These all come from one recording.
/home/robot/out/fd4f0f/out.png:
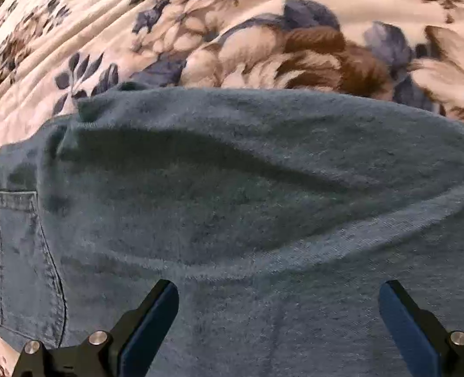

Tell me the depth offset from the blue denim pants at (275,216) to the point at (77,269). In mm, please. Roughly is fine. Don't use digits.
thirty-one millimetres
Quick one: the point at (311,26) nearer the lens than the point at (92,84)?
yes
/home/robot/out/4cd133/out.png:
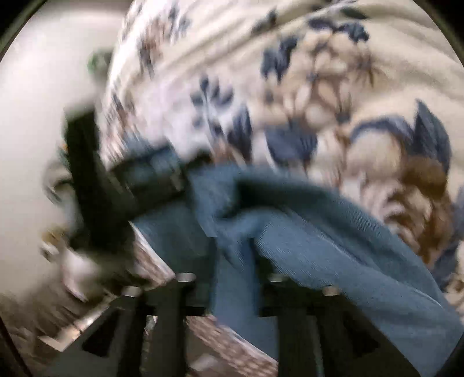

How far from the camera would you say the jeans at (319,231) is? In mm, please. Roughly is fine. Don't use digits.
one hundred two millimetres
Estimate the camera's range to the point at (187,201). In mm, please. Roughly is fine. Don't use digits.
one hundred sixty-one millimetres
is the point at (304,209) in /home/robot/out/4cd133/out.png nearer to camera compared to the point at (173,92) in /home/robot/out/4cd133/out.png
yes
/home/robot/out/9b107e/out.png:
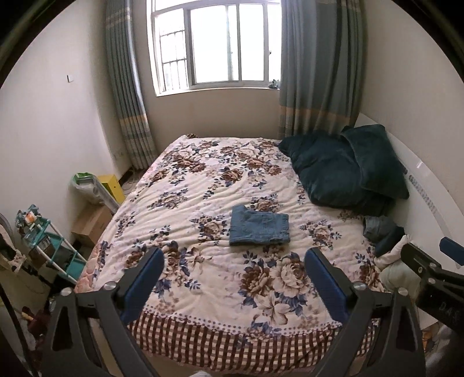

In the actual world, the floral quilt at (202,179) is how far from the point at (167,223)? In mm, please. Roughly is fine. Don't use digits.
four hundred twenty-seven millimetres
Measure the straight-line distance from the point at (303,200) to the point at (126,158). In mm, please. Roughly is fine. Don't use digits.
two thousand two hundred sixty-two millimetres
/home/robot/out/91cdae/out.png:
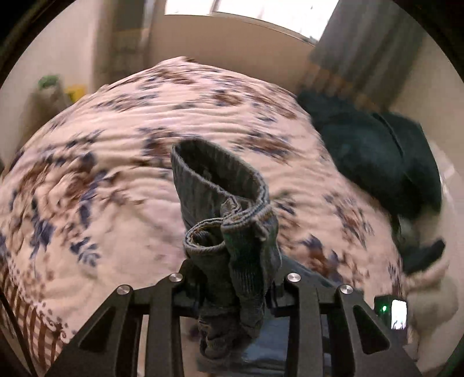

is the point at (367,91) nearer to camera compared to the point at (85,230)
no
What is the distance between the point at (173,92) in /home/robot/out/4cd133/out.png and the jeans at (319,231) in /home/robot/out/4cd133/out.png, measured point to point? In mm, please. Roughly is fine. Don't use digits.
one hundred eighty millimetres
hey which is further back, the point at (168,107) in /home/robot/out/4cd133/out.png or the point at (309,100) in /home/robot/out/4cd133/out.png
the point at (168,107) in /home/robot/out/4cd133/out.png
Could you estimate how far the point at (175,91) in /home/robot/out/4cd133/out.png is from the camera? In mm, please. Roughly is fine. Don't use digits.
one hundred fifty-two millimetres
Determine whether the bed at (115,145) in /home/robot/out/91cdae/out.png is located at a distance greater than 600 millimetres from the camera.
no
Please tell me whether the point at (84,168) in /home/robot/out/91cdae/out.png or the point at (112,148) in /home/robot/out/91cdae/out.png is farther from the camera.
the point at (112,148) in /home/robot/out/91cdae/out.png
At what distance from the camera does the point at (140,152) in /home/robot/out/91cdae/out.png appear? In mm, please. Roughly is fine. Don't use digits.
four hundred two millimetres
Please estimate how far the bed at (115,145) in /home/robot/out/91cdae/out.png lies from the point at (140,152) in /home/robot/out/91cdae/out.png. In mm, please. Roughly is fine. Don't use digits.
eighty-five millimetres
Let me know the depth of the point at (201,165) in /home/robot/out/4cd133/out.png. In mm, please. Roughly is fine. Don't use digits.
one hundred fifty-six millimetres
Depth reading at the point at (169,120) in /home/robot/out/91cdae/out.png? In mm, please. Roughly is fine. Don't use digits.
five hundred twenty-five millimetres
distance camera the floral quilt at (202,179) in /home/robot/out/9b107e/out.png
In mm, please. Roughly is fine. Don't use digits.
one thousand two hundred twenty-three millimetres
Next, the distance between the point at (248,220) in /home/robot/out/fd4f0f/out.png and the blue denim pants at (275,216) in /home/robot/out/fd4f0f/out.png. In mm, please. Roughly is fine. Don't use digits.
fifteen millimetres
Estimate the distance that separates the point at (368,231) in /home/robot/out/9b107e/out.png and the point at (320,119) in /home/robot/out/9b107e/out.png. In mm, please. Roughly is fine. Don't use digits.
one thousand two hundred eighty-nine millimetres
